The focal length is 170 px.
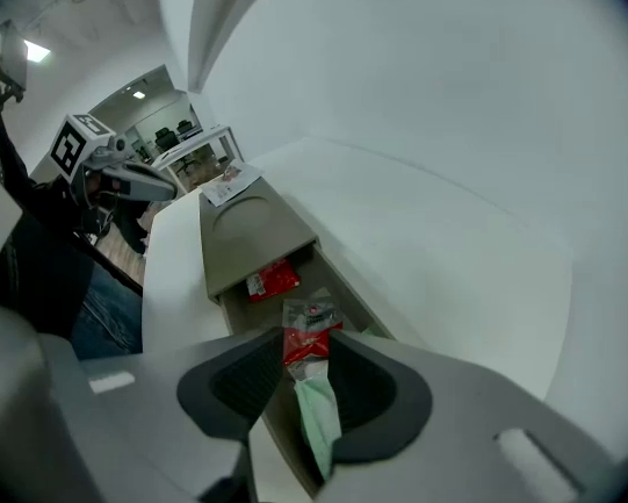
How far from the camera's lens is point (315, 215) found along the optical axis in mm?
288

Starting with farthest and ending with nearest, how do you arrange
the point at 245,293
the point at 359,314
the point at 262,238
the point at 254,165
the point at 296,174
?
the point at 254,165 → the point at 296,174 → the point at 245,293 → the point at 262,238 → the point at 359,314

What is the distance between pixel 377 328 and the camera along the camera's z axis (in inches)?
4.90

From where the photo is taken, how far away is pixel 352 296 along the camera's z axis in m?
0.143

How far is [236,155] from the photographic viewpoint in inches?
69.83

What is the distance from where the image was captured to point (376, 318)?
12.3 centimetres

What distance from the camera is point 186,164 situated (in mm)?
3111

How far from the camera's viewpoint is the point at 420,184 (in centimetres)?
29.5

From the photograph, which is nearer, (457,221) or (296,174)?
(457,221)

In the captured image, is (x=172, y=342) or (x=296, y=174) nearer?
(x=172, y=342)

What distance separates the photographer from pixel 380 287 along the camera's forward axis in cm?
19.3

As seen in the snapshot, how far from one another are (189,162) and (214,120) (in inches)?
65.45

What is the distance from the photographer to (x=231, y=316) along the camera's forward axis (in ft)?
0.486

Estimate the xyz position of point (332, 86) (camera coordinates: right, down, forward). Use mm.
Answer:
(53, -444, 362)

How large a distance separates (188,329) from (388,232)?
0.306 metres

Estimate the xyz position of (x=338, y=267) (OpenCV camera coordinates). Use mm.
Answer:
(31, 21, 219)

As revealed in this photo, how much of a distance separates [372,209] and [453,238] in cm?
13.1

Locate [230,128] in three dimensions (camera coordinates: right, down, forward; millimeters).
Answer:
(-898, -1322, 1526)

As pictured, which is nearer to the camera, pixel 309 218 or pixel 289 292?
pixel 289 292

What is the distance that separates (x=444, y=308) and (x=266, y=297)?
199 millimetres

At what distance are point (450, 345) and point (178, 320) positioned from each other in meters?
0.336

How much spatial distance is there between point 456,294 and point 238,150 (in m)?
2.242

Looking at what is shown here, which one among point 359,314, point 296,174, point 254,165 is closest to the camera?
point 359,314
